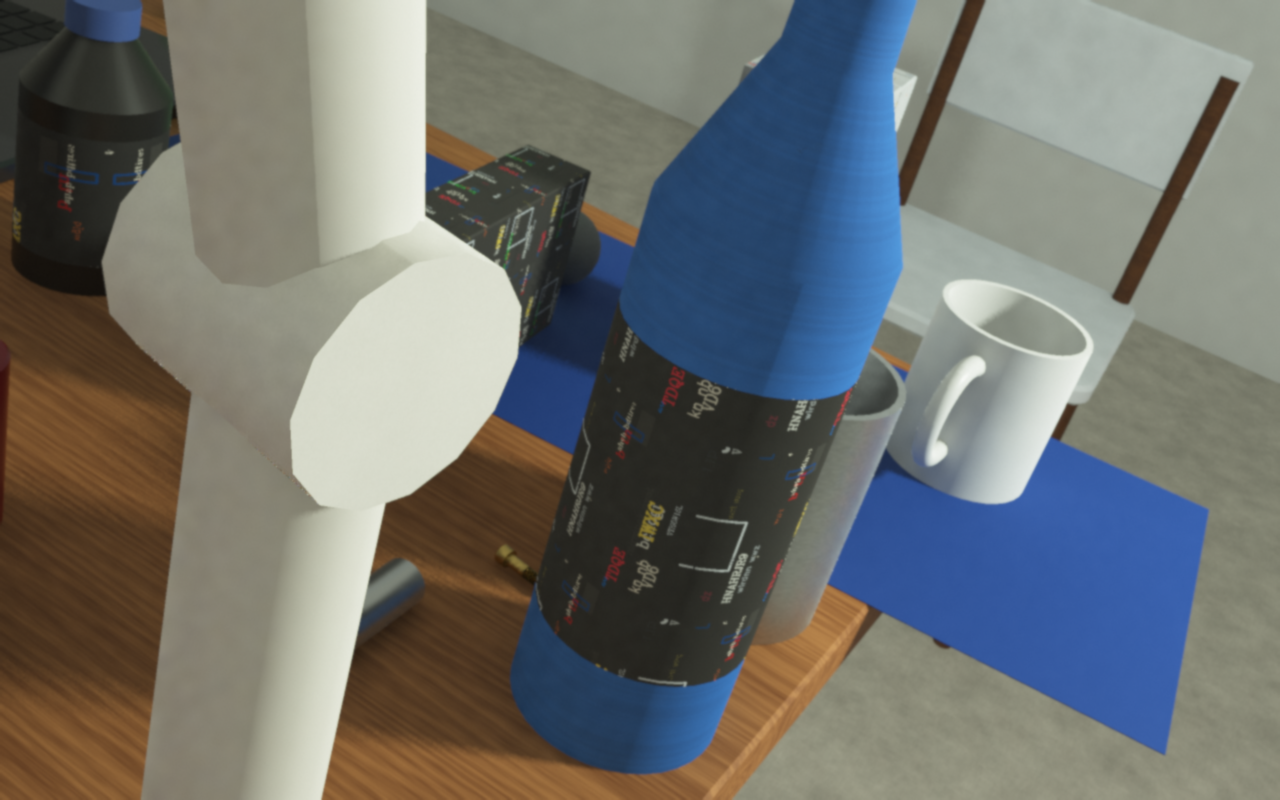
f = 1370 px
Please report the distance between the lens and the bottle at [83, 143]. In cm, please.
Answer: I'd say 57.9 cm.
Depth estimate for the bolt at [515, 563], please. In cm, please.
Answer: It's about 52.7 cm away.
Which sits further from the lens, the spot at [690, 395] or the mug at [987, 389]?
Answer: The mug at [987, 389] lies farther out.
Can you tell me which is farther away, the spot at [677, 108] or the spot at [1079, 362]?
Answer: The spot at [677, 108].
